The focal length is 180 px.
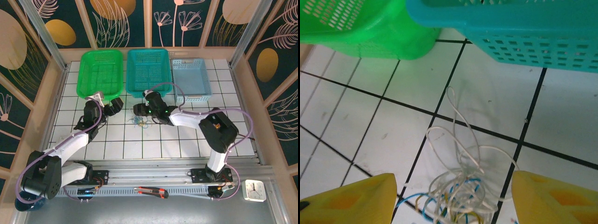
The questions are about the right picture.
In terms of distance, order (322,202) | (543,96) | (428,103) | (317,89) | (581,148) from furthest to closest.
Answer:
(317,89), (428,103), (543,96), (581,148), (322,202)

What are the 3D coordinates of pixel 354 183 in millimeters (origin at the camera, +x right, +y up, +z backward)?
(-41, -30, -78)

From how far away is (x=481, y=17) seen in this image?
0.095 m

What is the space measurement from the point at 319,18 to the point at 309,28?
0.105ft

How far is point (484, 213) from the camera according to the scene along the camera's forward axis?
0.158 meters

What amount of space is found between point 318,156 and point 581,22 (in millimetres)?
359

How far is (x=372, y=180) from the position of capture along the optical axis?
8.2cm

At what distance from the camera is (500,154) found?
171 mm

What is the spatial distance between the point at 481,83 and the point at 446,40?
8.8cm

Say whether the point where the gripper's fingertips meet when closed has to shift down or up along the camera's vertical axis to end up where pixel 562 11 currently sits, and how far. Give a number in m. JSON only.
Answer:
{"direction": "up", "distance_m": 0.077}

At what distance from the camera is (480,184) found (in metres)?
0.167

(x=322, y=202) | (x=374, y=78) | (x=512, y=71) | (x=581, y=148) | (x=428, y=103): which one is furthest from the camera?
(x=374, y=78)

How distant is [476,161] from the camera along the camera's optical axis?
0.579ft

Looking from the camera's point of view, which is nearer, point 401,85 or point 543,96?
point 543,96

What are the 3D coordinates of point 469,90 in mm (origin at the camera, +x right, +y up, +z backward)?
(24, 26, -207)

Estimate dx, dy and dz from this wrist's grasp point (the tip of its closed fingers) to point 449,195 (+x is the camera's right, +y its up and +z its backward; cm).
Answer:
(-0.2, -4.2, -7.7)

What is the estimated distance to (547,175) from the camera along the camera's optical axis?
14.9cm

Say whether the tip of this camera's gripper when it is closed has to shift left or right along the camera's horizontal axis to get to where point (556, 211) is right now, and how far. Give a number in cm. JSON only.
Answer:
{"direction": "right", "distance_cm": 3.1}

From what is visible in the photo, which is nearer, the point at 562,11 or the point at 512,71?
the point at 562,11

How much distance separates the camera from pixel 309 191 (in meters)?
0.276

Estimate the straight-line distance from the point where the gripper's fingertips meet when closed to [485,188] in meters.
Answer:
0.087

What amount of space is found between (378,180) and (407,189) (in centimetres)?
13.3

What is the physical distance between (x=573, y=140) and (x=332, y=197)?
0.545ft

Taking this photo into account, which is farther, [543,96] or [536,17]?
[543,96]

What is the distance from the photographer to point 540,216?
0.207ft

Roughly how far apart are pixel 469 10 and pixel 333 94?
321 millimetres

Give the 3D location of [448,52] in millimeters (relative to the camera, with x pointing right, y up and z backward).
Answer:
(-1, 79, -239)
